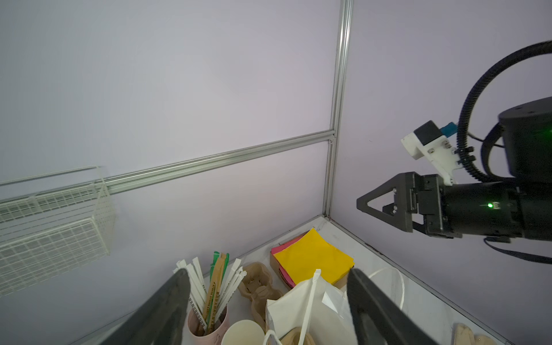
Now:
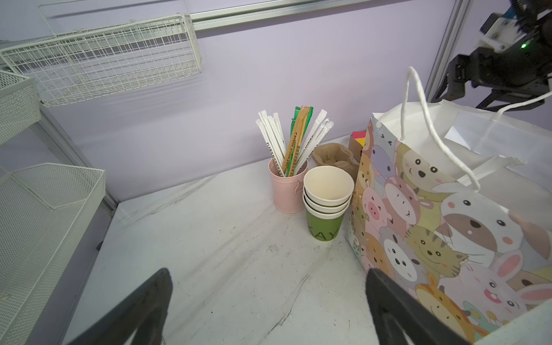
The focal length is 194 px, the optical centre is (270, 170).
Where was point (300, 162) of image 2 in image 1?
[221, 306]
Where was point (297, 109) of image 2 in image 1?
[215, 253]
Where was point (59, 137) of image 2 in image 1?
out of view
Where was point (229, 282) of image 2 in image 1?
out of view
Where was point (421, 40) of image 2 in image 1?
[312, 168]
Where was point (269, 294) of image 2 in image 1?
out of view
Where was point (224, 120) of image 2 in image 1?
[141, 258]
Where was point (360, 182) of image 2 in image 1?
out of view
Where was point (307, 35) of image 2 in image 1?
[225, 178]
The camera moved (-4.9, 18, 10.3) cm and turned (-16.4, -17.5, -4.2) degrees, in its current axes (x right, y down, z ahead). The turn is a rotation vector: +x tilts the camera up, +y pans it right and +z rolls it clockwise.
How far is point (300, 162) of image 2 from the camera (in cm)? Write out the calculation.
Same point in image 1: (221, 306)
Lens distortion: small, but non-square pixels can throw off triangulation
Depth ≈ 46.2 cm
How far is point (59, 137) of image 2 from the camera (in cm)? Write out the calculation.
Same point in image 1: out of view, so can't triangulate
Depth ≈ 48.5 cm
